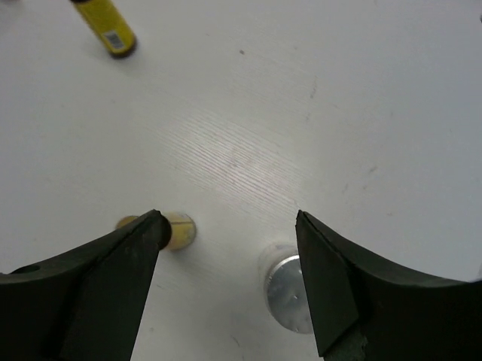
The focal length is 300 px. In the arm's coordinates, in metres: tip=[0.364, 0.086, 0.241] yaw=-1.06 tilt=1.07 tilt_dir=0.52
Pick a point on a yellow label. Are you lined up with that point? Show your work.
Yellow label: at (99, 14)
Where the gripper would land if it went straight down: (241, 230)
Error right in the image ≈ -0.159 m
Error up in the image ≈ 0.237 m
Image right, in the arm's axes = (cos(yaw), sin(yaw)) = (cos(-1.06), sin(-1.06)) = (0.489, -0.872)
Image up, in the arm's axes = (-sin(yaw), cos(yaw)) = (0.872, 0.489)
Move = error right · image right + error up · image up = -0.159 · (0.489, -0.872) + 0.237 · (0.872, 0.489) = (0.129, 0.255) m
Goal = tip + move = (0.364, 0.086) + (0.129, 0.255) = (0.493, 0.341) m
Length of the move = √(0.129² + 0.255²) = 0.286 m
Lined up (within 0.02 m)? 0.286 ≥ 0.02, so no
